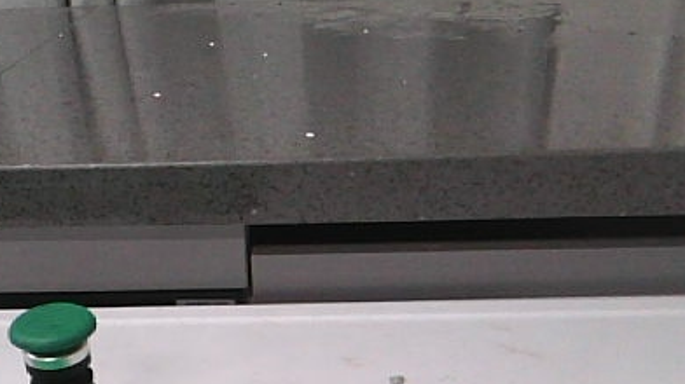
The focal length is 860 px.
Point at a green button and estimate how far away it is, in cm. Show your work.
Pixel: (53, 329)
Opposite edges: (9, 329), (95, 329)
Span in pixels = 95 - 9 = 86 px
Real span ≈ 3.7 cm
Depth = focal length * real span / span in pixels = 860 * 3.7 / 86 = 37.0 cm
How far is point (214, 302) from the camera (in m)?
0.564
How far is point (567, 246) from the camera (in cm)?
53.2
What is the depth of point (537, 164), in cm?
48.9
